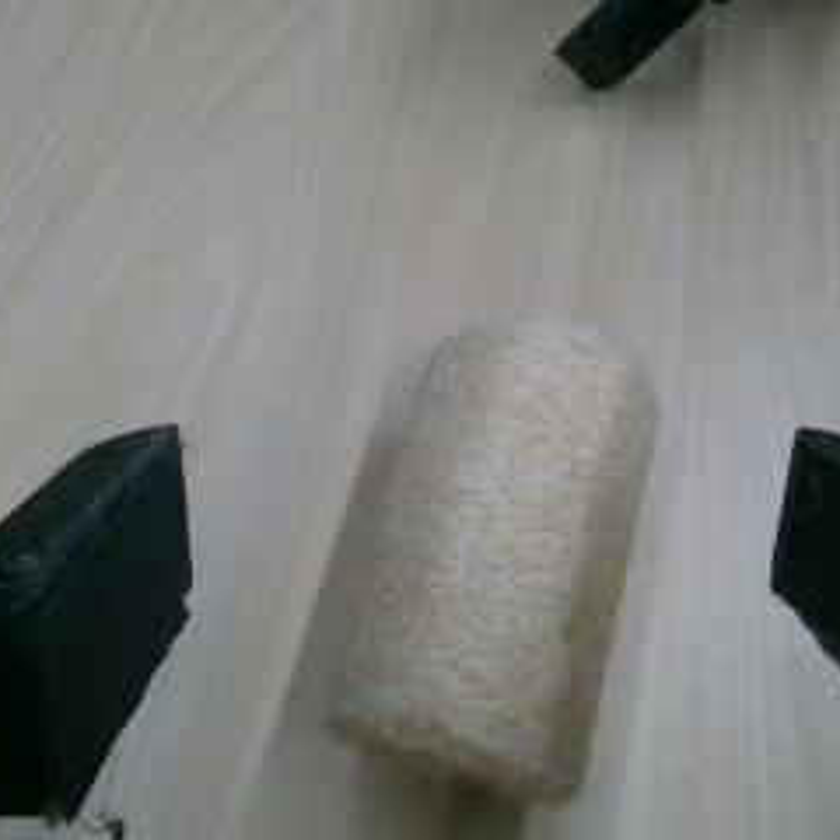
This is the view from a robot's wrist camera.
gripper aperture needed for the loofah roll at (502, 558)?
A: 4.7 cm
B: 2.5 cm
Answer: A
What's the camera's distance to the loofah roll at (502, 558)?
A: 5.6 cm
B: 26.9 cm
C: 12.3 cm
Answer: C
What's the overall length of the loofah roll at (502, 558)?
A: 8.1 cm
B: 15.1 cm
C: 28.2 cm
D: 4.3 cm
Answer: A
